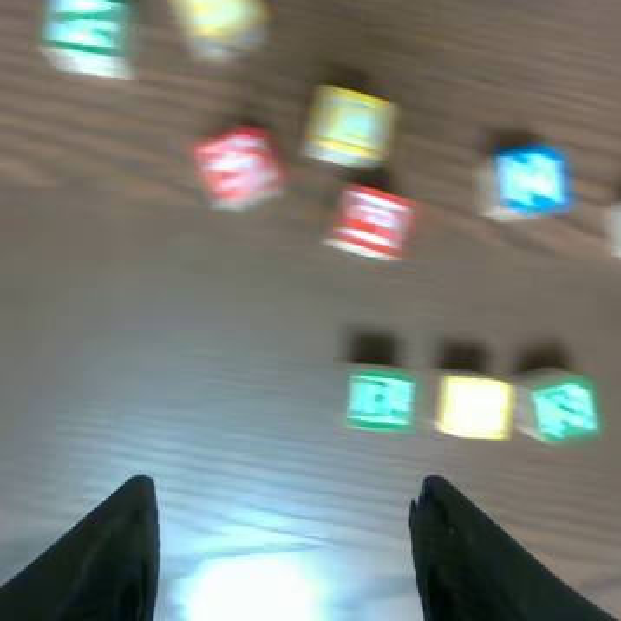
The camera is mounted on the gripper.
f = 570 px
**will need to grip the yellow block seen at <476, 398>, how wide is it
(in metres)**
0.038 metres

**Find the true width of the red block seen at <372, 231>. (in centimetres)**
3.2 centimetres

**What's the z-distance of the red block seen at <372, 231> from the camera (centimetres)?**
28.2 centimetres

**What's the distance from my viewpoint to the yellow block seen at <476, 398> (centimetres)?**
28.8 centimetres

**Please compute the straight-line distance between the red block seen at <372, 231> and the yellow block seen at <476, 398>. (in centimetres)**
10.0 centimetres

